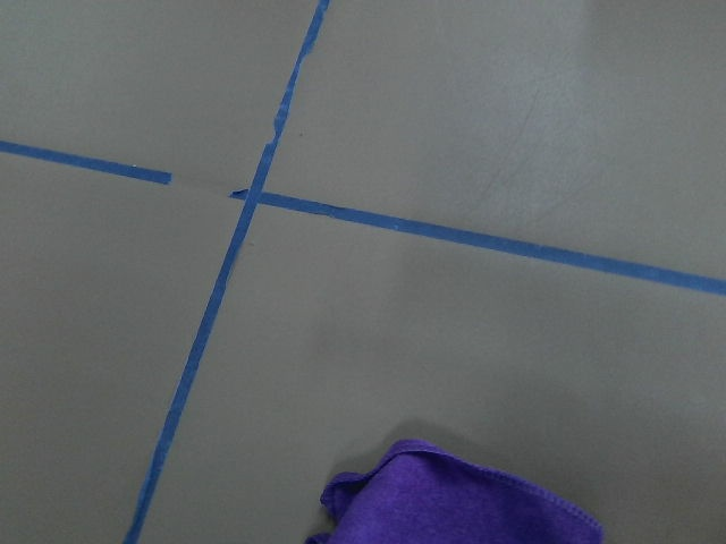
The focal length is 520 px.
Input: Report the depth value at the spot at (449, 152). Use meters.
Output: about 0.380 meters
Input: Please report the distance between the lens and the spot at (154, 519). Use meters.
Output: about 0.332 meters
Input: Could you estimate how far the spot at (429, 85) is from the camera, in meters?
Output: about 0.400 meters
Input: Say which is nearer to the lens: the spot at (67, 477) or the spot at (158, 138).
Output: the spot at (67, 477)
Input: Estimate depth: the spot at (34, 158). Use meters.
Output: about 0.436 meters
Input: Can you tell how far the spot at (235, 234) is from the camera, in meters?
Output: about 0.386 meters
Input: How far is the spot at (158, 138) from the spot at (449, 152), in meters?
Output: about 0.233 meters
